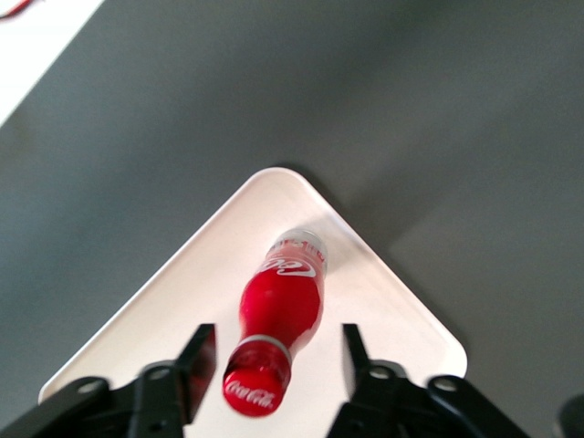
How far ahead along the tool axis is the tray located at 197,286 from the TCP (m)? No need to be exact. Still 0.18 m.
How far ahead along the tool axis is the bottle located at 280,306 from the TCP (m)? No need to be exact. Still 0.02 m.
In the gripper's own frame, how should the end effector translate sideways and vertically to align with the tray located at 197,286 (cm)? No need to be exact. Go 8 cm left and 3 cm down.
